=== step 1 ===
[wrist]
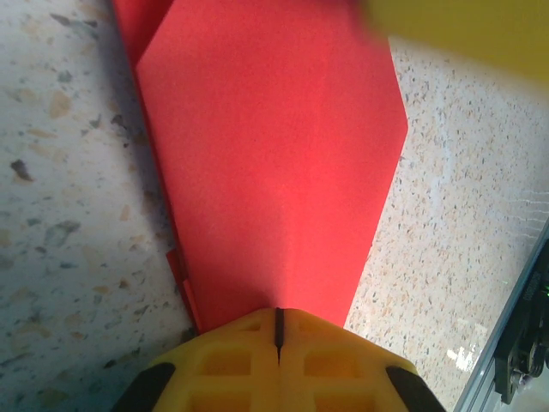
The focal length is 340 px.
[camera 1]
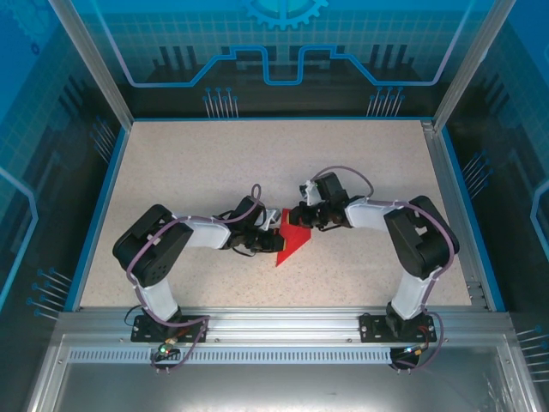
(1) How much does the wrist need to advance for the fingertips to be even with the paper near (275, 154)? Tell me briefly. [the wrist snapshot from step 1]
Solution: Roughly 1.2 centimeters.
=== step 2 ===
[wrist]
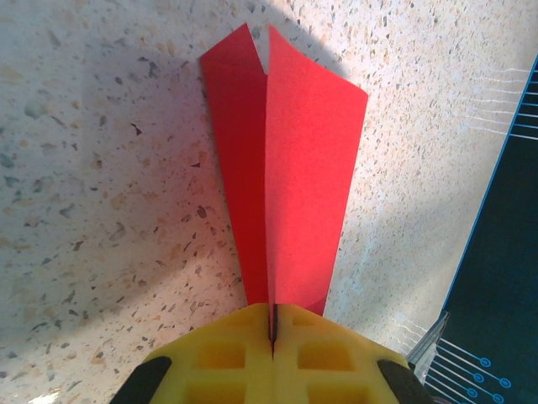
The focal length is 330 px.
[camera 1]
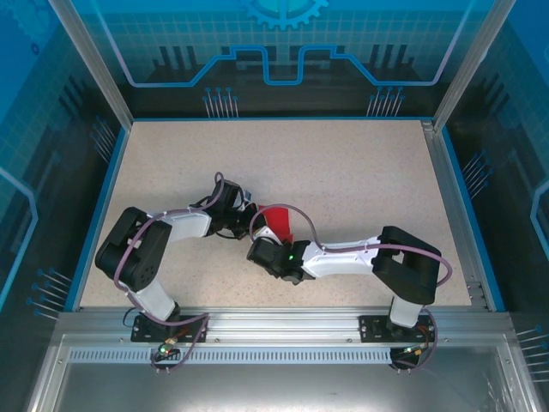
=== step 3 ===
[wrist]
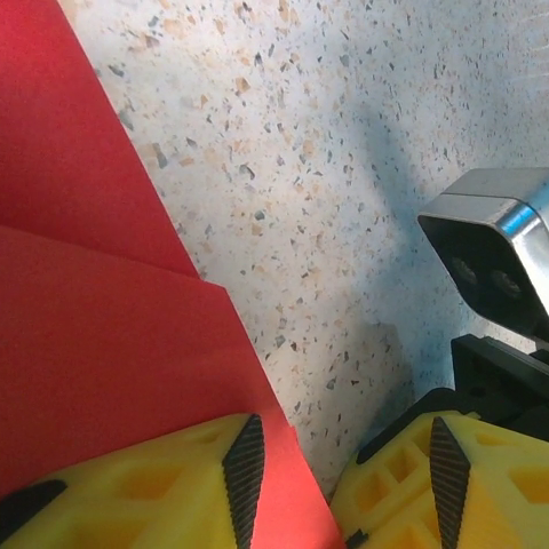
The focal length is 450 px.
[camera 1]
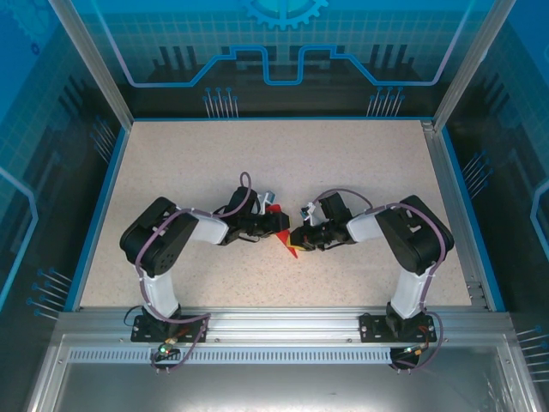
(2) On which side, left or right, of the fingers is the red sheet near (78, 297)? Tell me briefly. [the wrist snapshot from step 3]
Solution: From what I can see, left.
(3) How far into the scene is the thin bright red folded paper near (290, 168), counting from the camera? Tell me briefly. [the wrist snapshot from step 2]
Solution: Maybe 12.6 centimeters.
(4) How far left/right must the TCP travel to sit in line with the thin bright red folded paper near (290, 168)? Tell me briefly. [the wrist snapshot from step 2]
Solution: It comes to 0.6 centimeters right.
